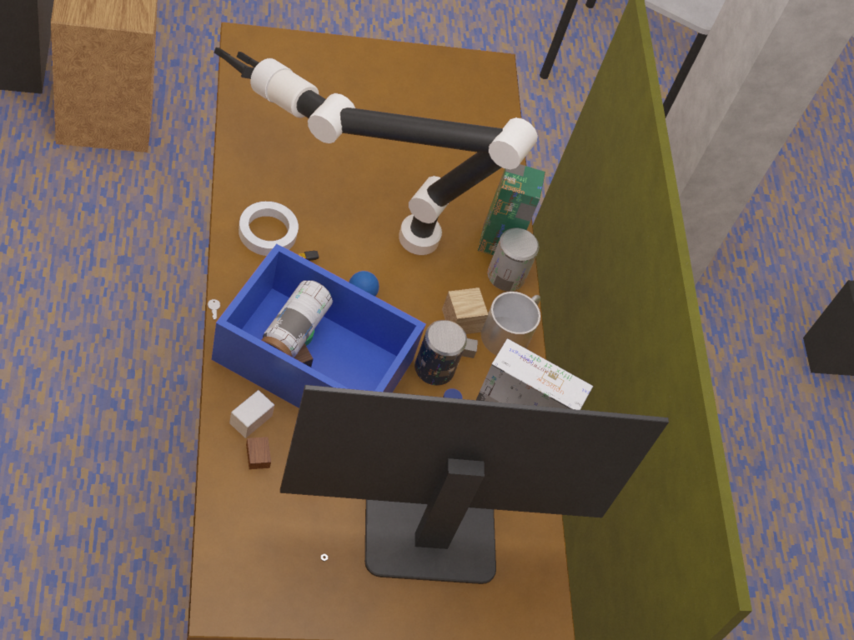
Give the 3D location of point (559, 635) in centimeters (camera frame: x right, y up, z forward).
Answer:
(21.6, -51.6, 227.1)

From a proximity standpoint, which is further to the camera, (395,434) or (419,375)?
(419,375)

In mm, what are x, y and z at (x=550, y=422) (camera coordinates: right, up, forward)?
(177, -148, 2003)

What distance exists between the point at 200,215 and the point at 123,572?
1.039 metres

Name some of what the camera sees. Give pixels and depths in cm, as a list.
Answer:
- can (440, 352): 239.7 cm
- block (258, 452): 232.1 cm

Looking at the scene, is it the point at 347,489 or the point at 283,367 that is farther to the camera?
the point at 283,367

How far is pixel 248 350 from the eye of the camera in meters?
2.345

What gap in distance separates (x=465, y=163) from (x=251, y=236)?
429 millimetres

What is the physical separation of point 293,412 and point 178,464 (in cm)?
102.0

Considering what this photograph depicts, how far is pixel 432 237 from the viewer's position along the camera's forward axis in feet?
8.604

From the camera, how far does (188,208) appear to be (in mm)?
3750

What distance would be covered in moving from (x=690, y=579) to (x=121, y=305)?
1.786 m

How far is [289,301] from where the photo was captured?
2396 mm

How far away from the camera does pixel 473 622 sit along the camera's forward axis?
225.4 cm

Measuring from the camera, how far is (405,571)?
7.446ft

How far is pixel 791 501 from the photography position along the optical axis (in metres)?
3.615

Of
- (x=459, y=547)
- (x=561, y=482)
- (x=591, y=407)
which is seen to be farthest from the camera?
(x=591, y=407)

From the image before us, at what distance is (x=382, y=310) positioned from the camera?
241.8 cm
